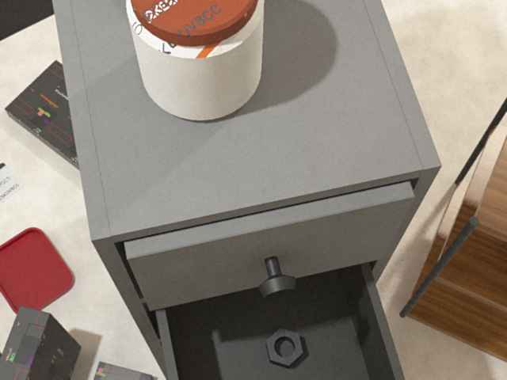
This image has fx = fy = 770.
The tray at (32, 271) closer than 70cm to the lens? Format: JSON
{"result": false}
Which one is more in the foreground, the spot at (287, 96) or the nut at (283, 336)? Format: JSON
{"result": "spot at (287, 96)"}
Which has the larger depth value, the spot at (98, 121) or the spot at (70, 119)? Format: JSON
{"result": "spot at (70, 119)"}
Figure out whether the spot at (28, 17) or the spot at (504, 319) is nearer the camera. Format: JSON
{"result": "spot at (504, 319)"}
